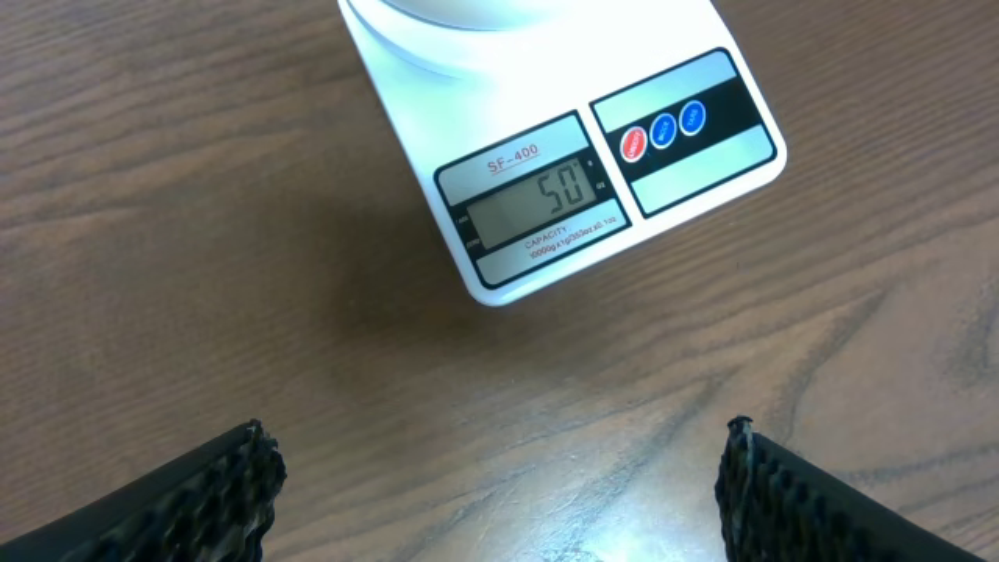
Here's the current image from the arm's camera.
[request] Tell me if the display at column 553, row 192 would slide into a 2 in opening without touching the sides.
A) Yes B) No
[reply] A
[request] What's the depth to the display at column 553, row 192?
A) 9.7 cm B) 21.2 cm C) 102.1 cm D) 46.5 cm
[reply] B
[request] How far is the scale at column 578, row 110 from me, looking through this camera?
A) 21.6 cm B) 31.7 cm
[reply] A
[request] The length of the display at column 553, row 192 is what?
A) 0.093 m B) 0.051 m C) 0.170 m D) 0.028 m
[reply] B
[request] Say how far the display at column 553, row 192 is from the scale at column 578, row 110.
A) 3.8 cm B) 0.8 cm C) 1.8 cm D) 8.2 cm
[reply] A
